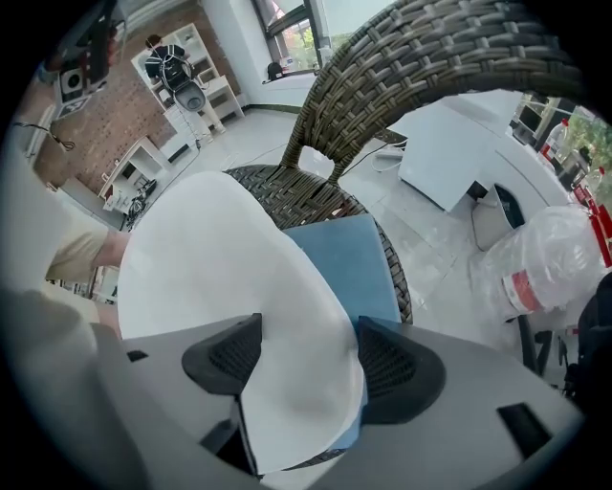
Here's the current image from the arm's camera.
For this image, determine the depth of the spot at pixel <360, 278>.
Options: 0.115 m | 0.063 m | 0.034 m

0.115 m

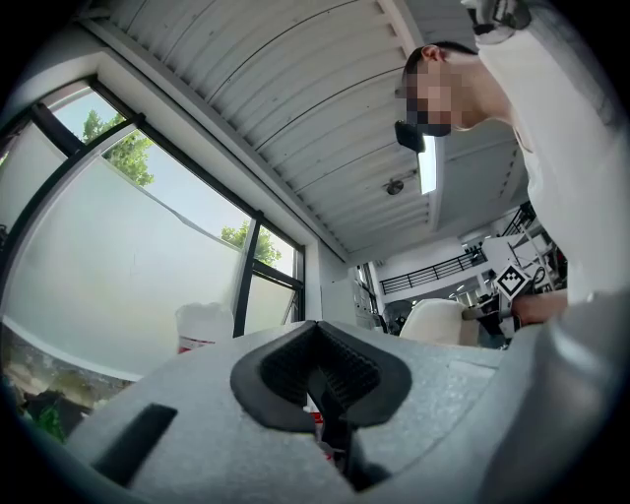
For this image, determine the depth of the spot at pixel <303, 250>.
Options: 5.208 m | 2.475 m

2.475 m

